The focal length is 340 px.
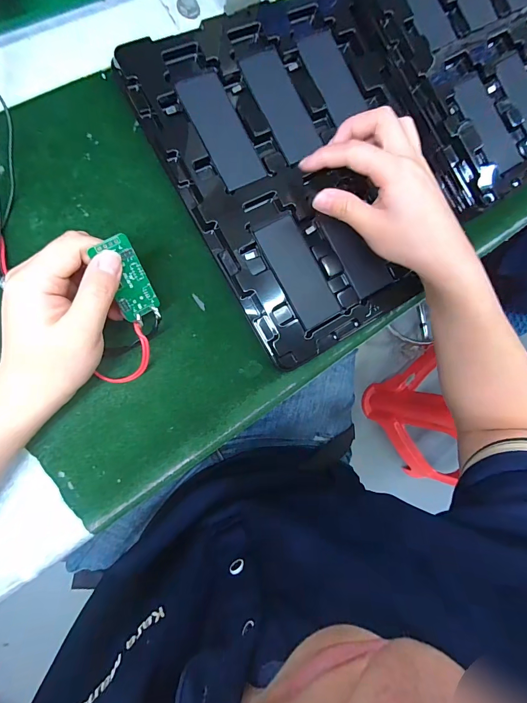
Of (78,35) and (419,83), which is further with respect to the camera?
(419,83)

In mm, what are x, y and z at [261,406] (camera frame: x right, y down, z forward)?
(-2, 47, 285)

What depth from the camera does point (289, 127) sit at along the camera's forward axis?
0.28 meters

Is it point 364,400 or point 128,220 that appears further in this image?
point 364,400

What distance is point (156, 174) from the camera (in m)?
0.27

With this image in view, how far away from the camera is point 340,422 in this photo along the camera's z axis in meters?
0.54

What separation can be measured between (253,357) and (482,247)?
26.5 cm

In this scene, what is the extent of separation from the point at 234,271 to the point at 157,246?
0.07 m

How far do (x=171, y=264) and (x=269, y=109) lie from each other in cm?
15.5

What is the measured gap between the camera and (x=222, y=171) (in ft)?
0.89

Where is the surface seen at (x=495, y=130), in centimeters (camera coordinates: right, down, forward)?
(21.9, -20.9, 32.0)

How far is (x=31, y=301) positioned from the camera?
0.600ft

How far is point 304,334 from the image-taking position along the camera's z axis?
11.09 inches

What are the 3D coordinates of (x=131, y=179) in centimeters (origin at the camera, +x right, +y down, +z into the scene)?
(-10.5, -13.7, 26.7)

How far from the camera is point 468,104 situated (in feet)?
1.03

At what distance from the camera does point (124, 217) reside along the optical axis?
265 mm

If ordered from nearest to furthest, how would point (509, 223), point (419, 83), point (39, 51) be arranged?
point (39, 51) → point (419, 83) → point (509, 223)

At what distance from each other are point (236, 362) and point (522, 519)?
227 mm

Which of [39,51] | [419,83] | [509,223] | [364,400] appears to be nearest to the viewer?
[39,51]

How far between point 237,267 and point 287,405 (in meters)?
0.30

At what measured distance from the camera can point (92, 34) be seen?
0.877 feet

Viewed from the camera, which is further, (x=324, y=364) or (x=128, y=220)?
(x=324, y=364)

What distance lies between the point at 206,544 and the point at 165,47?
0.40m
